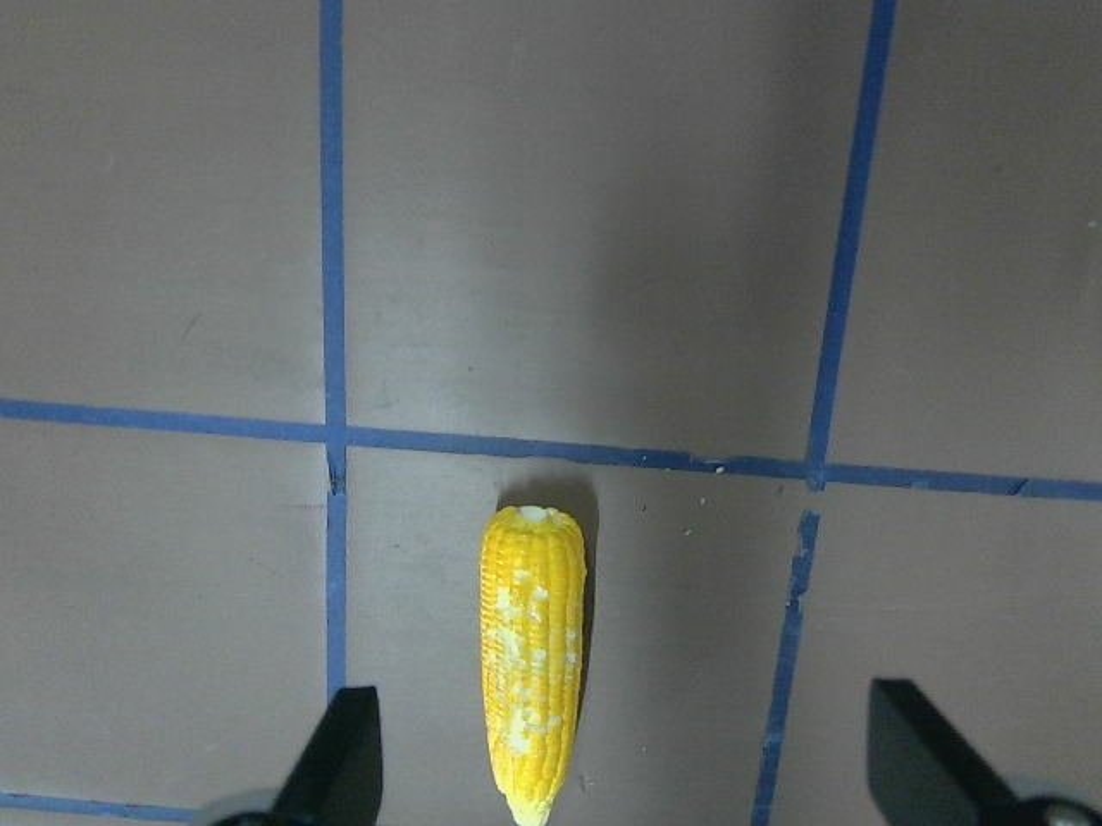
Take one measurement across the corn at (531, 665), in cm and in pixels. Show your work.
Physical size: about 4.7 cm
Opposite edges: (482, 665), (581, 665)
Apparent size = 581 - 482 = 99 px
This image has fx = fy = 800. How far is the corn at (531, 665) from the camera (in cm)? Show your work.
Depth = focal length * physical size / apparent size = 800 * 4.7 / 99 = 38.0 cm
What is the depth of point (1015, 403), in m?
0.387
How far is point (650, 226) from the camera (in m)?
0.368
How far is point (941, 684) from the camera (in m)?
0.429
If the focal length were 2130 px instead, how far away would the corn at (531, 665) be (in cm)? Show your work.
Depth = focal length * physical size / apparent size = 2130 * 4.7 / 99 = 101.1 cm
